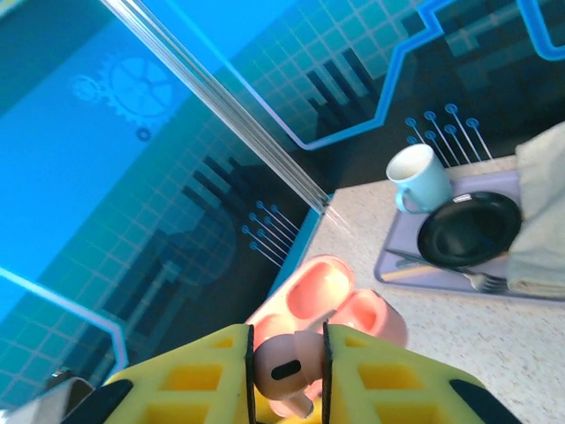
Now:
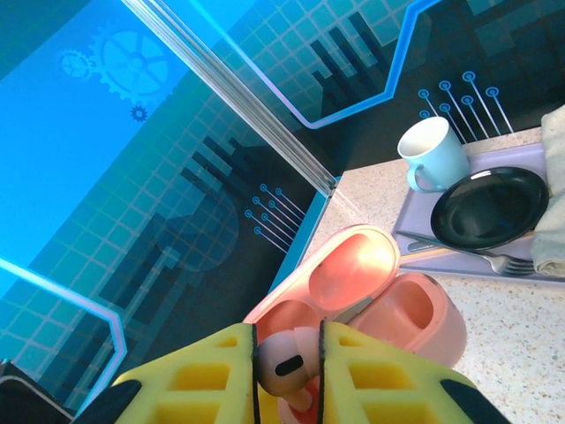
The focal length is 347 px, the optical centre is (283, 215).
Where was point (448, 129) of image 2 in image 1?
[433, 156]
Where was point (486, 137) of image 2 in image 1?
[468, 162]
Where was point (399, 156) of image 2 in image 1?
[388, 179]
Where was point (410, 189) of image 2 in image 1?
[397, 210]
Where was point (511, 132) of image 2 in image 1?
[490, 158]
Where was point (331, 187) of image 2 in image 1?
[324, 204]
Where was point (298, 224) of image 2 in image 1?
[292, 240]
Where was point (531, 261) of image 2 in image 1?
[505, 279]
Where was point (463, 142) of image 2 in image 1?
[446, 166]
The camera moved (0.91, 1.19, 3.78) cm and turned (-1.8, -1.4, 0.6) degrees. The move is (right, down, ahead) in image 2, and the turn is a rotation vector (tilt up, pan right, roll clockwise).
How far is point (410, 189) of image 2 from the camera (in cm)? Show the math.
In image 1: (397, 210)
Lens distortion: small
Corrected for the turn = (397, 210) rotated by (1.8, 1.4, -0.6) degrees = (406, 198)
Parallax in y = 198 - 189 = 9 px, too small to triangulate
Depth by eye: about 62.9 cm
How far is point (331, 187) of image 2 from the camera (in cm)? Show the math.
In image 1: (324, 204)
Lens distortion: small
Corrected for the turn = (324, 204) rotated by (1.8, 1.4, -0.6) degrees = (333, 193)
Parallax in y = 193 - 187 = 6 px, too small to triangulate
Depth by eye: about 88.7 cm
